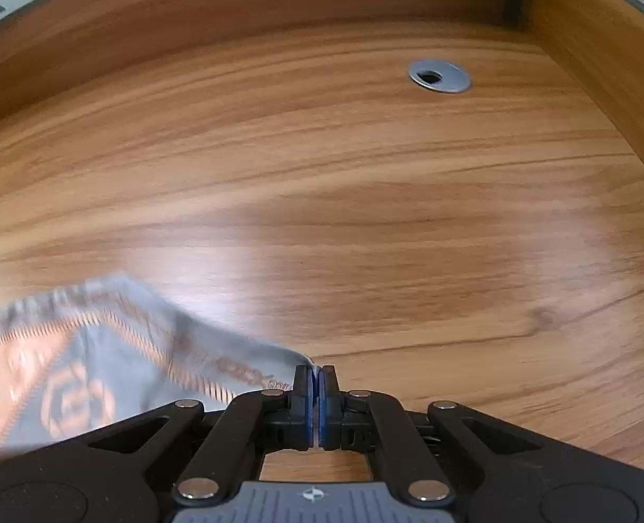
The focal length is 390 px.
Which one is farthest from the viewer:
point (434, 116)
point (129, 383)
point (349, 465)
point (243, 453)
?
point (434, 116)

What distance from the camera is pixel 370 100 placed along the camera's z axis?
313mm

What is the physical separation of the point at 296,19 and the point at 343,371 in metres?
0.414

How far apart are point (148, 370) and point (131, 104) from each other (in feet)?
0.934

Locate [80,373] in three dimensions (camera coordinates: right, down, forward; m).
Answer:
(-0.148, 0.067, 0.200)

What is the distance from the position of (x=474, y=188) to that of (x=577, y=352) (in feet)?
0.429

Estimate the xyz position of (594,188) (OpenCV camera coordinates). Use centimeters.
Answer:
(22.0, -6.2, 25.6)

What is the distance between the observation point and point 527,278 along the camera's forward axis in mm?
219

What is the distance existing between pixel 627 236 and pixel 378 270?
0.203 metres

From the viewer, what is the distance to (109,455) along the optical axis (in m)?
0.059

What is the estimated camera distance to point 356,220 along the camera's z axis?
0.811ft

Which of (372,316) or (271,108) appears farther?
(271,108)

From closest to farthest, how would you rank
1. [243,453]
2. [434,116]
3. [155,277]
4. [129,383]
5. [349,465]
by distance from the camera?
[243,453], [349,465], [129,383], [155,277], [434,116]

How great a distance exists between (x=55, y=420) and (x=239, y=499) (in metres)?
0.208

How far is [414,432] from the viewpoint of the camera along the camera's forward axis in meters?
0.074

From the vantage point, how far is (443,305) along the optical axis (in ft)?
0.701

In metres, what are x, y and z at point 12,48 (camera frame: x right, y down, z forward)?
(-0.391, -0.285, 0.327)

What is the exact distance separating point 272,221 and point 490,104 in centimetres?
22.4

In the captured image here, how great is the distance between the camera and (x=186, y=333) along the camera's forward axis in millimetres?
211

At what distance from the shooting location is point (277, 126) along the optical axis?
11.87 inches

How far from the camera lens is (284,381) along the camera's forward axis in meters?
0.167

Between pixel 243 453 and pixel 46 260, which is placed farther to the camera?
pixel 46 260

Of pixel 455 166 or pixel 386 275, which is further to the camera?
pixel 455 166
